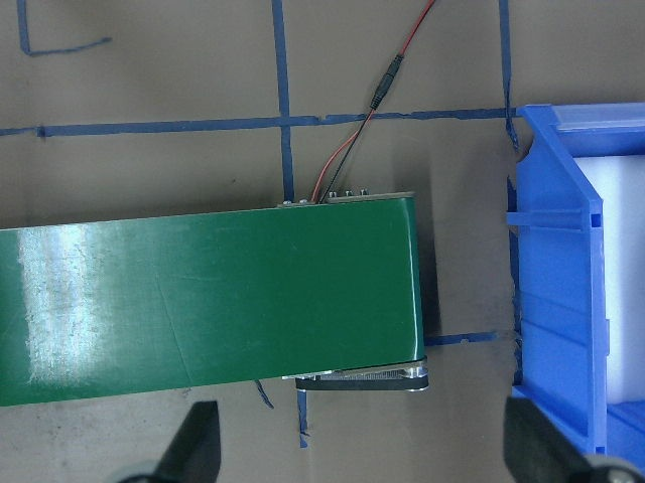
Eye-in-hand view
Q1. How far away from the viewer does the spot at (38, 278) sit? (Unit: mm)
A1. 391mm

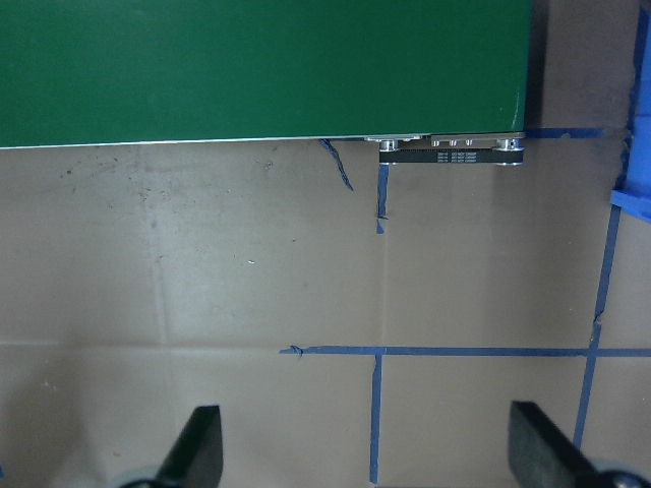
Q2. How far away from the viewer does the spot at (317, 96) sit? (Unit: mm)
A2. 396mm

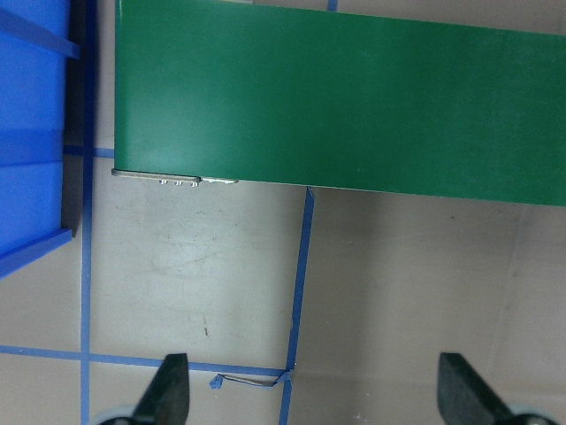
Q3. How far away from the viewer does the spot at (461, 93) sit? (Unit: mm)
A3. 364mm

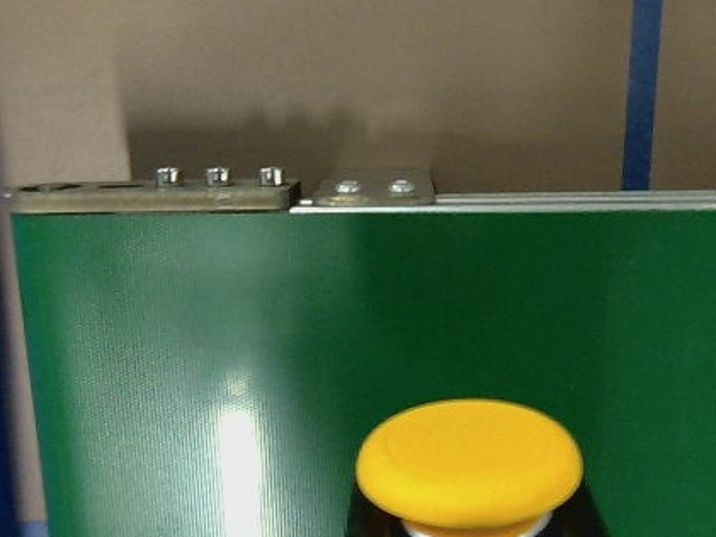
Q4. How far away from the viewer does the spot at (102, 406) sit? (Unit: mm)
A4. 233mm

